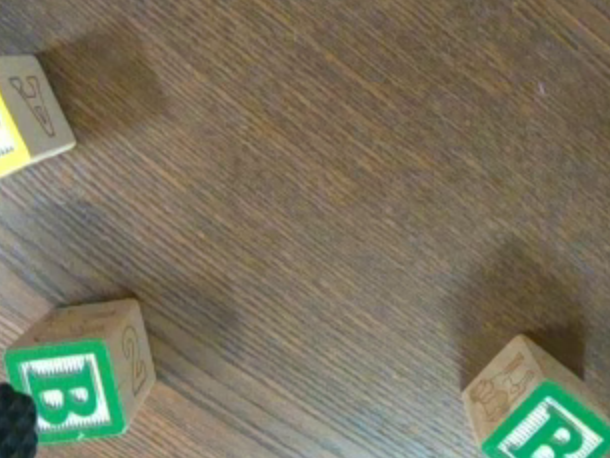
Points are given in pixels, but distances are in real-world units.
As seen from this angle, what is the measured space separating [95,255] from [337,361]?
8.5 cm

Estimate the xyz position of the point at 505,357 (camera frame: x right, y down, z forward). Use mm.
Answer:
(64, 41, 208)

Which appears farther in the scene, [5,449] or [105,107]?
[105,107]

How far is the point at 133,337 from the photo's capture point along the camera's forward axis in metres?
0.208

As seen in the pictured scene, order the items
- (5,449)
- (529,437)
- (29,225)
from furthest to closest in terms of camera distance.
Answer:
1. (29,225)
2. (529,437)
3. (5,449)

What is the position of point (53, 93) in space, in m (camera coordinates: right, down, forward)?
(-0.076, -0.041, 0.199)

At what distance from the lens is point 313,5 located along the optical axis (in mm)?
188

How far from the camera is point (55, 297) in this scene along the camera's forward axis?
21.8cm

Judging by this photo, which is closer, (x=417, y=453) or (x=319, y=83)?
(x=319, y=83)

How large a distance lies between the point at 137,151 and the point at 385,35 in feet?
0.275

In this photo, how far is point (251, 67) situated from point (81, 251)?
0.080 metres

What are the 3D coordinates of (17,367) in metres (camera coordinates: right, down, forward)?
(-0.080, 0.038, 0.190)

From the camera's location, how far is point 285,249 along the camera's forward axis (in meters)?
0.209

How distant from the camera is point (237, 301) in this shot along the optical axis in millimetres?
214

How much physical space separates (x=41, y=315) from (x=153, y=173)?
0.202 ft

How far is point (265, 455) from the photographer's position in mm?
228

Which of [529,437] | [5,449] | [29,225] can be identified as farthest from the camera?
[29,225]

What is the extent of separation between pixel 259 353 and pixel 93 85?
99 mm

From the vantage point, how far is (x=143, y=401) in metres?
0.208

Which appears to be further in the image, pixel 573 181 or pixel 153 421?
pixel 153 421

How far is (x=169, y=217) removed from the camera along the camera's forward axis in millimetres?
208

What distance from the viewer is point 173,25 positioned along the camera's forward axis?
19.3 centimetres

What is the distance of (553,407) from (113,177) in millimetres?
148
